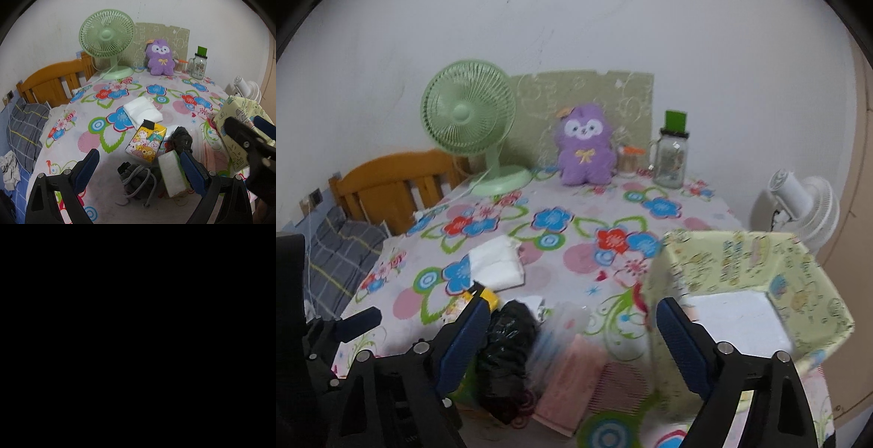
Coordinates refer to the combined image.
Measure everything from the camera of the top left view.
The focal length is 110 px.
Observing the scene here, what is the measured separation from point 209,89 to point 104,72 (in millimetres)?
517

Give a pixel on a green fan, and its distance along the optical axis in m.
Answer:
(107, 45), 0.305 m

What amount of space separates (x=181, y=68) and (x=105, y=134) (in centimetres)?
52.9

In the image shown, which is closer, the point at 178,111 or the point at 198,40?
the point at 178,111

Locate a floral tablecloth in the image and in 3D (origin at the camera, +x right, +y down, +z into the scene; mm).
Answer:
[103,103], at (-109, -52, 311)

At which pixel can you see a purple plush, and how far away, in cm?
(160, 57), 43.3 cm

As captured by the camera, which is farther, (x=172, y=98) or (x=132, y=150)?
(x=172, y=98)

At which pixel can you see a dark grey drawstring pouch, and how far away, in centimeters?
[139,177], 13.0 centimeters

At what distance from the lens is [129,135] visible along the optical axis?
0.226 metres

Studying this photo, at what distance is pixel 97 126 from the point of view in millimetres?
244

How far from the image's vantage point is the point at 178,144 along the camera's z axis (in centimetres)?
15.6

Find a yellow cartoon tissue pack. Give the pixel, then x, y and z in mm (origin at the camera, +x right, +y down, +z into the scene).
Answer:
(147, 145), at (13, 41, 176)

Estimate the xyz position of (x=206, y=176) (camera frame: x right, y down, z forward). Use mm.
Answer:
(52, 43, 62)

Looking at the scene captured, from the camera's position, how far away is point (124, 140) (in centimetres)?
21.6

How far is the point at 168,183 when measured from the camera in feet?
0.319

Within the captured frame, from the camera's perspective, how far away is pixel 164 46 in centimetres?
43.8

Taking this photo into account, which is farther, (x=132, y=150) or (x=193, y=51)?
(x=193, y=51)

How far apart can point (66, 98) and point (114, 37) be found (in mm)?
617

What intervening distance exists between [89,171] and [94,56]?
1.381 ft

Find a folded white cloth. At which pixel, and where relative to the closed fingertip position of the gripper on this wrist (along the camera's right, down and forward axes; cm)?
(143,110), offset (1.0, -5.8, 11.5)

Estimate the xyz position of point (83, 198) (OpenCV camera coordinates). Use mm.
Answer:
(-93, 132, 124)

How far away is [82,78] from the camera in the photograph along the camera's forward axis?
1.940ft

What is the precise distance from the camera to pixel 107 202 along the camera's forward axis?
0.411ft
